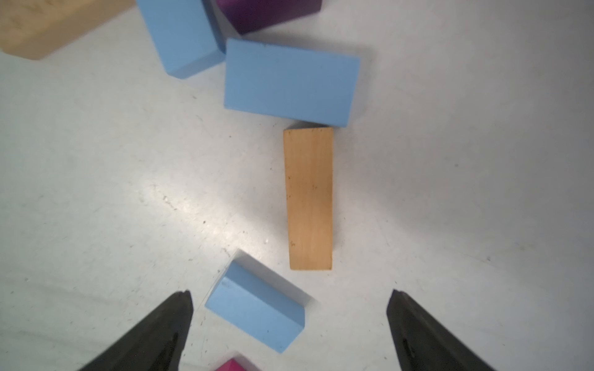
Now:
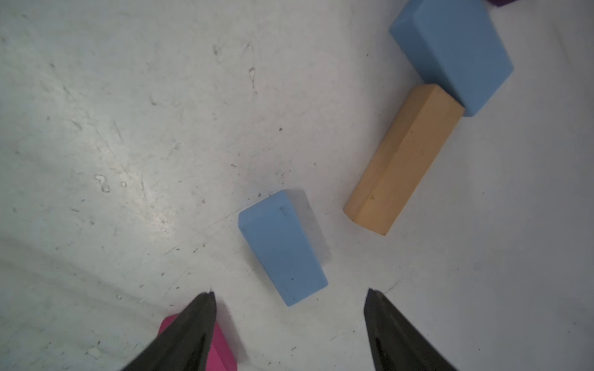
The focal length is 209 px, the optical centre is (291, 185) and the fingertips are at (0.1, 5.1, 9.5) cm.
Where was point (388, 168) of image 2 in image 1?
[291, 214]
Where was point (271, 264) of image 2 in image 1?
[244, 325]
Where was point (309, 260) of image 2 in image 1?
[273, 313]
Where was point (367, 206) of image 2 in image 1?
[293, 253]
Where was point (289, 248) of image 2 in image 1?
[250, 309]
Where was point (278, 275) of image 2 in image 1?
[255, 331]
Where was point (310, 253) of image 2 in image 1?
[270, 308]
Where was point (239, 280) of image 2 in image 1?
[243, 336]
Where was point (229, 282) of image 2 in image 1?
[236, 339]
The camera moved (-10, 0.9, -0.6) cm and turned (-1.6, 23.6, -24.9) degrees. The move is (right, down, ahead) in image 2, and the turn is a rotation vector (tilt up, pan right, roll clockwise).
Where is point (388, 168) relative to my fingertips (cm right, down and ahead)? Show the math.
Same point in image 1: (291, 214)
Lens distortion: small
Corrected for the turn = (291, 214) rotated by (1.6, -23.6, 24.9) degrees = (190, 188)
Disparity in x = 190 − 388 = -198 px
Pixels from centre = 190 − 291 = -101 px
Depth = (focal length × move right − pixels from centre × move ahead) / disparity = (209 × (-10) − (-101) × (-0.6)) / (-198) = (-2090 − 60.6) / (-198) = -2150.6 / (-198) = 10.9 cm
Right of the camera = (x − centre x) × depth / focal length = (388 − 291) × 10.9 / 209 = 5.1 cm
Down from the camera = (y − centre y) × depth / focal length = (168 − 185) × 10.9 / 209 = -0.9 cm
Offset = (right, down, depth) − fingertips = (5.1, -0.9, 10.9) − (0.1, 5.1, 9.5) = (5.0, -6.0, 1.4) cm
Between the fingers? no
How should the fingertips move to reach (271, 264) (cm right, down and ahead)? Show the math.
Same point in image 1: (244, 325)
Lens distortion: small
Corrected for the turn = (244, 325) rotated by (1.6, -23.6, 24.9) degrees = (67, 292)
Disparity in x = 67 − 271 = -204 px
Pixels from centre = 67 − 291 = -224 px
Depth = (focal length × move right − pixels from centre × move ahead) / disparity = (209 × (-10) − (-224) × (-0.6)) / (-204) = (-2090 − 134.4) / (-204) = -2224.4 / (-204) = 10.9 cm
Right of the camera ≈ -1.1 cm
Down from the camera ≈ 3.9 cm
Offset = (right, down, depth) − fingertips = (-1.1, 3.9, 10.9) − (0.1, 5.1, 9.5) = (-1.2, -1.2, 1.4) cm
Between the fingers? no
